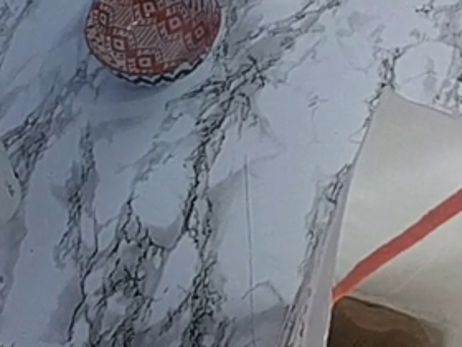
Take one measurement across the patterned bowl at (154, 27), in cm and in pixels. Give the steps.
Physical size ≈ 11.7 cm
Edge pixels: (86, 28), (220, 28)
Size in pixels = 220 − 86 = 134 px
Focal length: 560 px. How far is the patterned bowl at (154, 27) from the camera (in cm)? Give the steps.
Distance from the camera = focal length × physical size / size in pixels = 560 × 11.7 / 134 = 48.9 cm
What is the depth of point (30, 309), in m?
0.403
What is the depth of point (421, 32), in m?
0.526
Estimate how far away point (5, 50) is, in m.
0.523
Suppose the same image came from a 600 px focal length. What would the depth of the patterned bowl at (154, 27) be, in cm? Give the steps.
Distance from the camera = focal length × physical size / size in pixels = 600 × 11.7 / 134 = 52.4 cm
